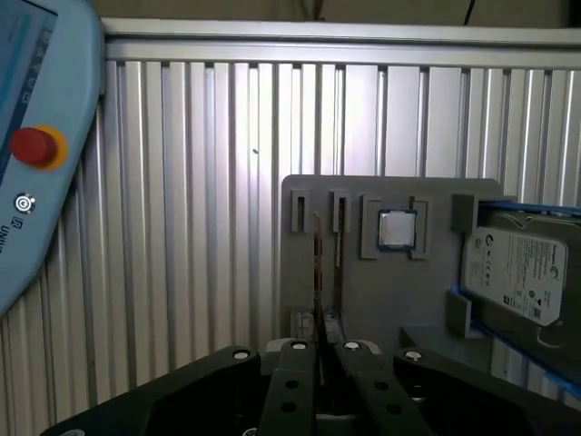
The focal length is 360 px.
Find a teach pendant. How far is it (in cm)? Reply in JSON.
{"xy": [36, 163], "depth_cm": 29.3}
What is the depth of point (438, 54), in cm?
32.8
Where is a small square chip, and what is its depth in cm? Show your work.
Pixel: (397, 230)
Endpoints: (396, 248), (397, 211)
Span in pixels = √((397 - 396)² + (248 - 211)²) = 37 px
True span ≈ 3.4 cm
Depth = focal length · true span / span in pixels = 360 · 3.4 / 37 = 33.1 cm
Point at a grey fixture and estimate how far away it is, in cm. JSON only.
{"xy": [427, 301], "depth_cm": 34.4}
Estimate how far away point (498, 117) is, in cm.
33.6
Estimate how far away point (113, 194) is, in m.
0.331
